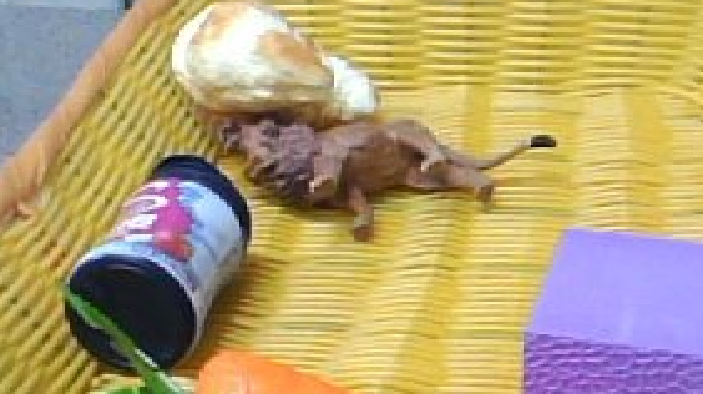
Sharing only one half of the picture, right or left, which half would mostly show the yellow basket at x=686, y=68?
=> right
To get the brown toy animal sliding toward the textured purple block at x=649, y=340, which side of it do I hit, left or right, camera view?
=> left
If the textured purple block at x=649, y=340 were slid straight up to the top edge of the photo, would it still be in the right half?
=> yes
If we cropped this photo down to only its left half, would the part of the yellow basket at x=686, y=68 still be in it?
=> no
